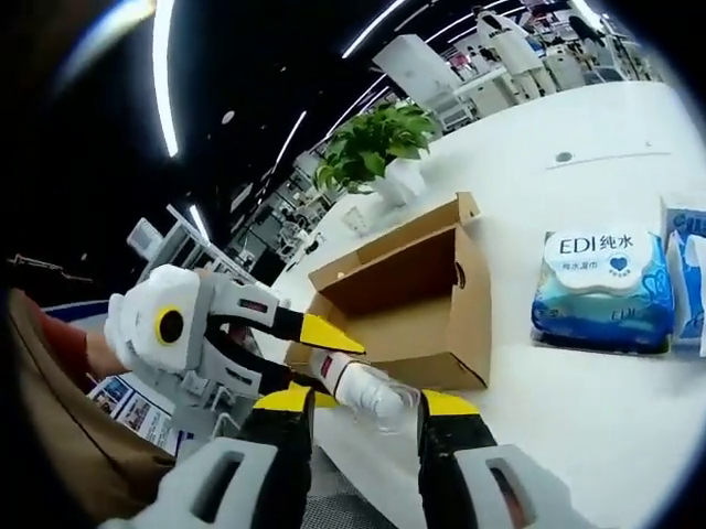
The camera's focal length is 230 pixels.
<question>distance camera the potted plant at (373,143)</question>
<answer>Estimated at 53.1 cm.</answer>
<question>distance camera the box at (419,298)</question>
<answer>Estimated at 35.1 cm.</answer>
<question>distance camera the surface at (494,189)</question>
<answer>Estimated at 37.9 cm.</answer>
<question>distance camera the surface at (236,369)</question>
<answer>Estimated at 15.1 cm.</answer>
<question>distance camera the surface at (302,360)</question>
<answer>Estimated at 36.1 cm.</answer>
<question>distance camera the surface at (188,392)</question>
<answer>Estimated at 150.8 cm.</answer>
